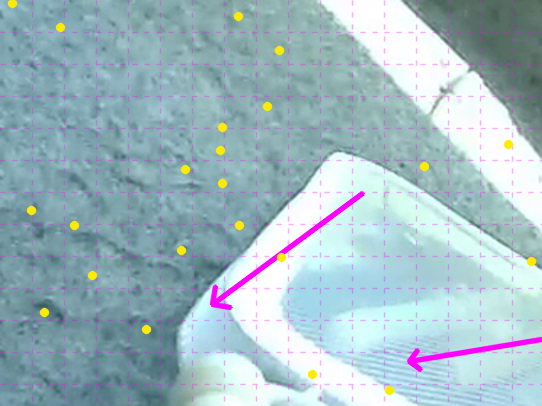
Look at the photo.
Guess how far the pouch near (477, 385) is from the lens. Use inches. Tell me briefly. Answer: About 10.8 in from the camera.
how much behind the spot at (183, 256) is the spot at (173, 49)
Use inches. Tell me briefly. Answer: Close to 2.3 in.
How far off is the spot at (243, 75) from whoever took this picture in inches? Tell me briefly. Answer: I'd say 13.8 in.
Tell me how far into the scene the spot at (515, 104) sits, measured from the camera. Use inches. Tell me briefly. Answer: Approximately 16.4 in.
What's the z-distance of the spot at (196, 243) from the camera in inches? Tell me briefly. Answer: It's roughly 11.3 in from the lens.
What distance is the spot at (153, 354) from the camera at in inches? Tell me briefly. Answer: About 10.0 in.
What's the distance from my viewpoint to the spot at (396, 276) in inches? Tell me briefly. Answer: It's about 11.5 in away.
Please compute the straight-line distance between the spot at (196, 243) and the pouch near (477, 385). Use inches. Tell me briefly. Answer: Somewhere around 4.3 in.
